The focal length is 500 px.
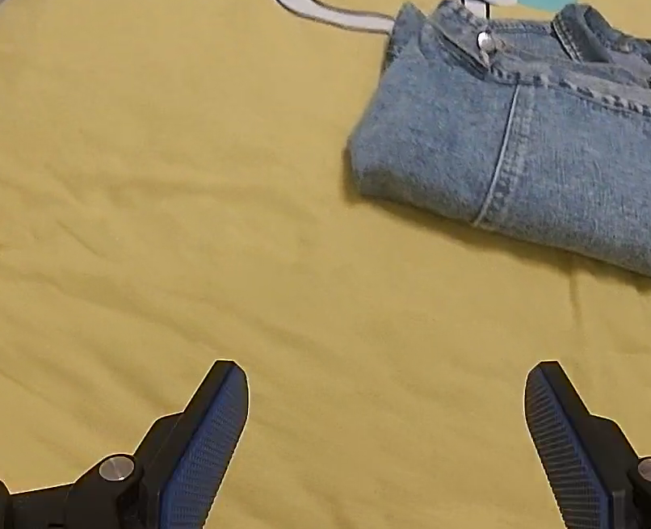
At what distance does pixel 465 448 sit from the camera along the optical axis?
249 millimetres

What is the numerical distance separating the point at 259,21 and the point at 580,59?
31.7cm

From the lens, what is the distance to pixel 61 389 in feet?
0.821

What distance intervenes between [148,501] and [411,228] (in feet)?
0.872

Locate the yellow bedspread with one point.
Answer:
[95, 196]

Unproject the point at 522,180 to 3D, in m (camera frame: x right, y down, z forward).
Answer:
(0.124, -0.053, 0.294)

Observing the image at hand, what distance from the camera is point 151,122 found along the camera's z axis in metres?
0.349

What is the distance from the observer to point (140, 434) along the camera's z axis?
24.3 centimetres

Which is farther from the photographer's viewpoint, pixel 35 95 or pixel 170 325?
pixel 35 95

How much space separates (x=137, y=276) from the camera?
0.287 meters

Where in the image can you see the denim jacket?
[606, 153]

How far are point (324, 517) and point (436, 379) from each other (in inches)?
3.86

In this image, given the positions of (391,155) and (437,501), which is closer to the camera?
(437,501)

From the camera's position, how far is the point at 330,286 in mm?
292

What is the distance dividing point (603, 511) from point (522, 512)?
0.655ft

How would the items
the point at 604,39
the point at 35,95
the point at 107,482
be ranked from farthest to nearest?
the point at 604,39 → the point at 35,95 → the point at 107,482

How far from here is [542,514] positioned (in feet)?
0.755

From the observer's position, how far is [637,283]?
304 mm

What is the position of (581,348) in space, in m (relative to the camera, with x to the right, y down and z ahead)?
(0.159, 0.055, 0.280)
